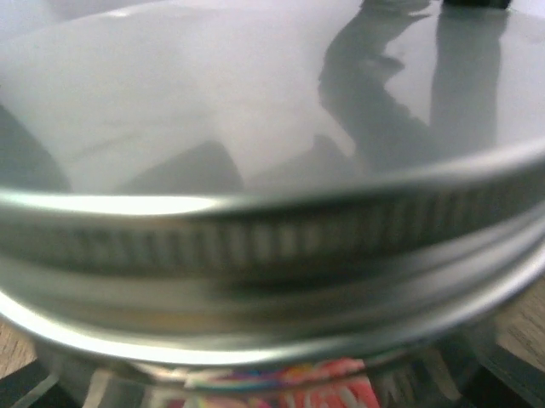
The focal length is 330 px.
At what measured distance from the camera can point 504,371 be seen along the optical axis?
5.7 cm

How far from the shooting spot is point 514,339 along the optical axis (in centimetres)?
11.4
